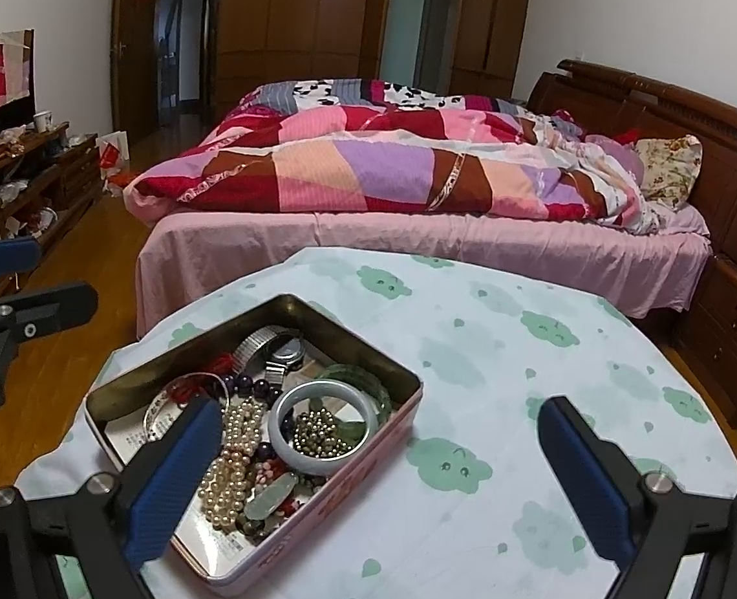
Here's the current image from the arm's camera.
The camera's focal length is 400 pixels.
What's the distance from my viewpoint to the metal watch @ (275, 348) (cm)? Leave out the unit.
33.2
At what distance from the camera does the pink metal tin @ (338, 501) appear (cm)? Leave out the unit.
22.8
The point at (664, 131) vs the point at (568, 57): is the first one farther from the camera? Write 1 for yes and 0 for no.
0
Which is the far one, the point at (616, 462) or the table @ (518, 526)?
table @ (518, 526)
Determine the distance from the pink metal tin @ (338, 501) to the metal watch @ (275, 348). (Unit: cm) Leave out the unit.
14.7
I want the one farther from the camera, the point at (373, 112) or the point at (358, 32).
point at (358, 32)
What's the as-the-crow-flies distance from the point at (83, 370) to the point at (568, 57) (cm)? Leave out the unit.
345.6
